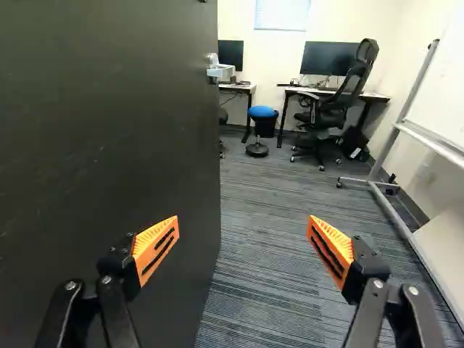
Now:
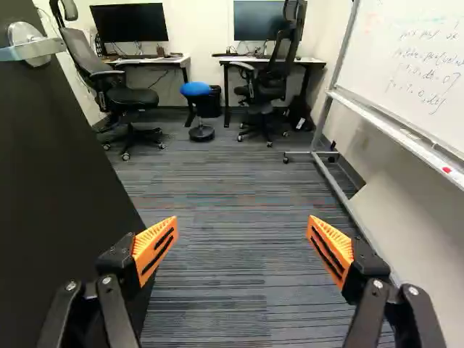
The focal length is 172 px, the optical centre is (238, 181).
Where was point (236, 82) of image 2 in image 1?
[295, 109]
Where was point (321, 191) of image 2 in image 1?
[378, 221]
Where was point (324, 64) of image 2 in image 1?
[387, 100]
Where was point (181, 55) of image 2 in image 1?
[249, 83]
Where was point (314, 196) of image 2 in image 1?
[370, 224]
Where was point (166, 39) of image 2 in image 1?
[240, 70]
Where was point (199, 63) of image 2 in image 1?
[262, 91]
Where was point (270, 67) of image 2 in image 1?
[335, 98]
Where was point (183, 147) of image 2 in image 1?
[239, 159]
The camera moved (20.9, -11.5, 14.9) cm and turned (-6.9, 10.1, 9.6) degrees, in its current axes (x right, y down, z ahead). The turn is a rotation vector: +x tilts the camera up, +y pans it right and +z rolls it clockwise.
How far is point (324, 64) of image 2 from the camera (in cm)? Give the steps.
Match in image 1: (387, 100)
Lens distortion: small
Corrected for the turn = (387, 100) rotated by (6.9, -10.1, -9.6) degrees = (333, 64)
Shift in x = 333 - 324 = 9 px, too small to triangulate
Depth by eye ≈ 201.0 cm
